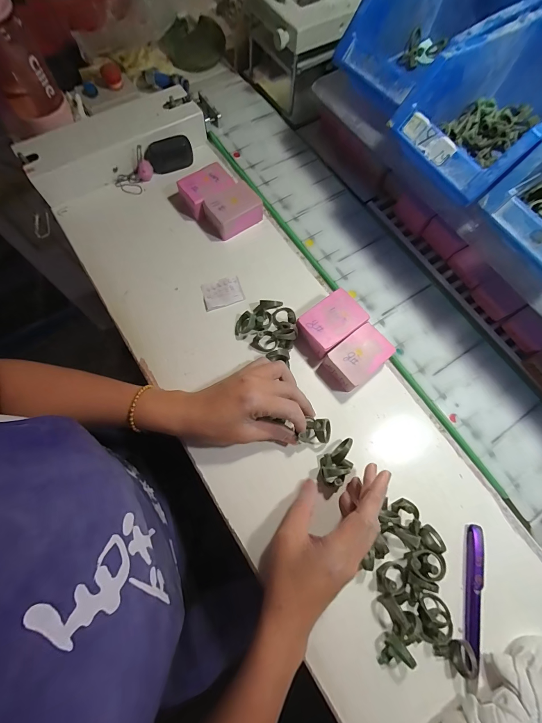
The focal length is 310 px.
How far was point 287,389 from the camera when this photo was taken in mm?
322

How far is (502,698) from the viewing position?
10.41 inches

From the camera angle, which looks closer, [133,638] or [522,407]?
[133,638]

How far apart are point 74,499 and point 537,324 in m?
0.512

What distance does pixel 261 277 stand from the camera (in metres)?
0.440

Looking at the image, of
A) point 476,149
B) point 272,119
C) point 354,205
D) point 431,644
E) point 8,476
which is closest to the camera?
point 8,476

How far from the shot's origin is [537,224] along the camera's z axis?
26.9cm

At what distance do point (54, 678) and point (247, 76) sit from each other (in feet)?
2.598

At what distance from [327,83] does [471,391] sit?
0.419m

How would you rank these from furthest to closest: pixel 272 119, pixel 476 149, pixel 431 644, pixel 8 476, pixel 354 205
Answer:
1. pixel 272 119
2. pixel 354 205
3. pixel 476 149
4. pixel 431 644
5. pixel 8 476

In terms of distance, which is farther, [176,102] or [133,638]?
[176,102]

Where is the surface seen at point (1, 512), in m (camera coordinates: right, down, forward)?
(-0.165, 0.092, 0.188)

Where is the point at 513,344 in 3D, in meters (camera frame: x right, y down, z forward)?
(0.314, -0.021, 0.397)

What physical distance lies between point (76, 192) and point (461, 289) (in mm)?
564

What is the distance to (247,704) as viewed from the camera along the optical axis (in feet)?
0.777

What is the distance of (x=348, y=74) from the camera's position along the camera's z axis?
1.180 feet

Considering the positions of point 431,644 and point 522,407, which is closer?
point 431,644

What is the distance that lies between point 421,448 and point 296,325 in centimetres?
20.3

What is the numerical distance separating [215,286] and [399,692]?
0.462m

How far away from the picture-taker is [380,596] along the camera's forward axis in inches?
12.01

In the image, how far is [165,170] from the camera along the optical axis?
1.541 ft

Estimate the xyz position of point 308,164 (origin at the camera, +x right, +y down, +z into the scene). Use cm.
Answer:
(5.8, -30.2, 47.1)

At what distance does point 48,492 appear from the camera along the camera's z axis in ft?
0.691
